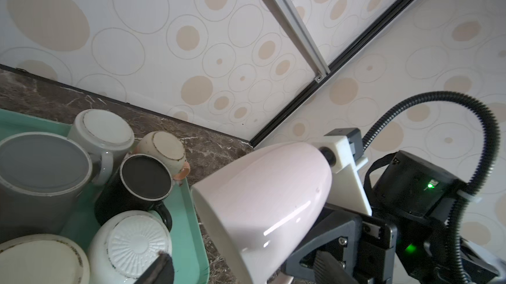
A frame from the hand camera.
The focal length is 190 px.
Prompt: If the white mug located at [260, 200] were nudged slightly to the left in the image, would the gap between it and the black mug located at [139, 187] in the photo shrink?
Response: yes

Prompt: Nudge the black mug located at [139, 187] a little leftward in the picture: are the white mug located at [260, 200] and the black mug located at [139, 187] then closer together or further apart?
Response: further apart

